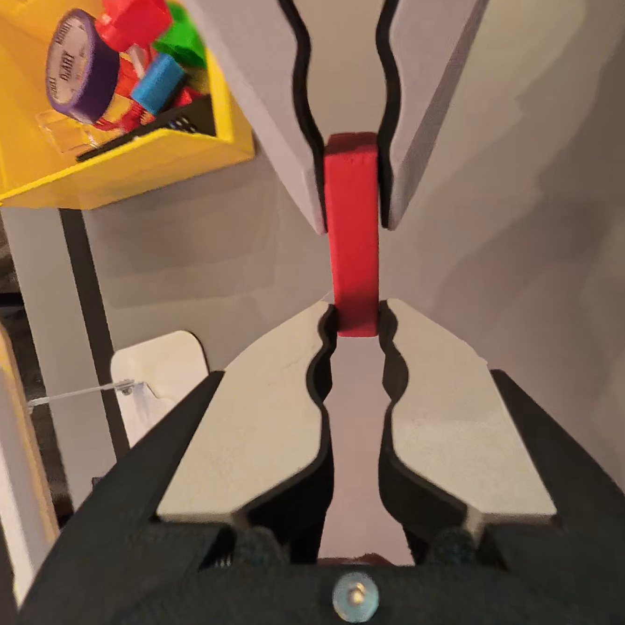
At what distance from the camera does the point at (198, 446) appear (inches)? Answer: 3.0 in
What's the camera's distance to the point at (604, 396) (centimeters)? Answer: 22.9 cm
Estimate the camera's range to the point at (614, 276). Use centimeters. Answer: 22.3 cm
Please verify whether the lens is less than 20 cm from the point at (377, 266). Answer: Yes
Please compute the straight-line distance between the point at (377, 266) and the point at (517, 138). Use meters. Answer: 0.208 m
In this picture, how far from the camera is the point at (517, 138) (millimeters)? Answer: 250 mm
